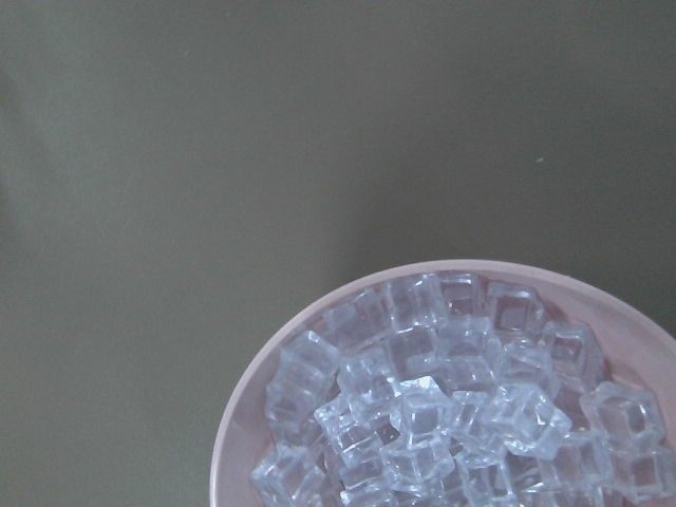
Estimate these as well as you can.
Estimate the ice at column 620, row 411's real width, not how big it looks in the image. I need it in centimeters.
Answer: around 2.6 cm
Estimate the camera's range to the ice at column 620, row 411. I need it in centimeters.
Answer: around 21.2 cm
